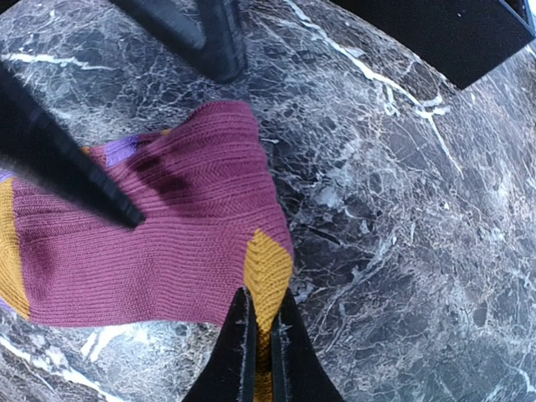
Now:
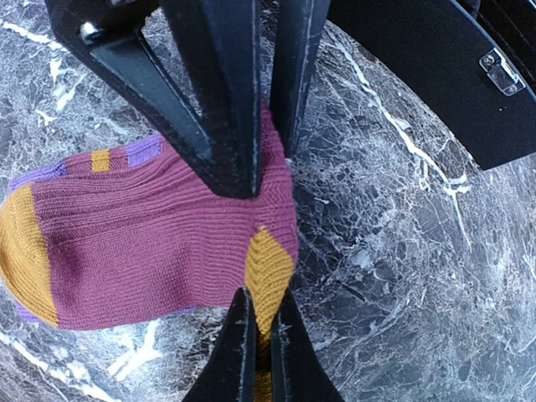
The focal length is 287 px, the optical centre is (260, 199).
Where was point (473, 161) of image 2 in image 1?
[448, 81]
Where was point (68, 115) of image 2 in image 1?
hidden
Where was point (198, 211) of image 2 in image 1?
moved
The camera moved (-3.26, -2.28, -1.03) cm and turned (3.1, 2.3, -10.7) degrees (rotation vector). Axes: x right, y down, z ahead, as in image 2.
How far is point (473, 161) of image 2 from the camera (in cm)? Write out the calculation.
Same point in image 1: (448, 81)
Lens distortion: too large to triangulate
Estimated depth: about 22.3 cm
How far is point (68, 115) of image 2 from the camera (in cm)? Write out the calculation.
Same point in image 1: hidden, so can't triangulate
Estimated depth: about 15.7 cm
